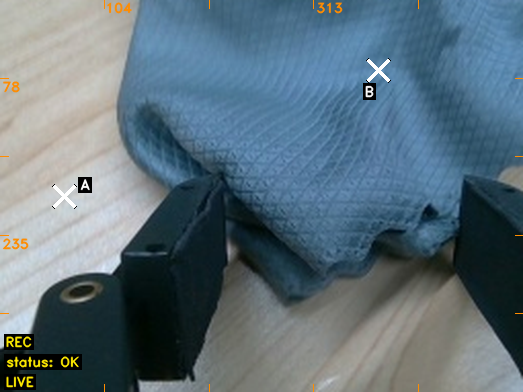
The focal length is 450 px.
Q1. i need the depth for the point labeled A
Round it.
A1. around 13 cm

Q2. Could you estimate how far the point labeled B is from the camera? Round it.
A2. around 11 cm

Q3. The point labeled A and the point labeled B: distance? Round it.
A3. around 9 cm

